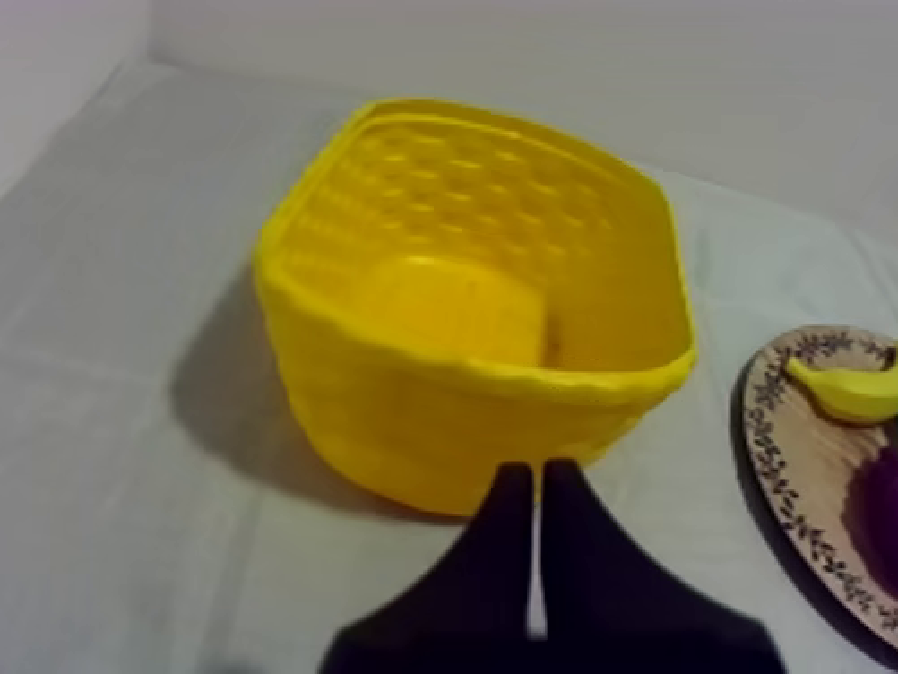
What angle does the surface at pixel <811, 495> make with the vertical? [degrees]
83
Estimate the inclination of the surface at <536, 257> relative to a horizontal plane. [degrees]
77
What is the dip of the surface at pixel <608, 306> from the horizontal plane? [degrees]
75
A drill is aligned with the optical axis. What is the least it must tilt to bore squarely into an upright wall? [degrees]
41
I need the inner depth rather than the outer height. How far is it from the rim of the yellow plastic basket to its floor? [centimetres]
11
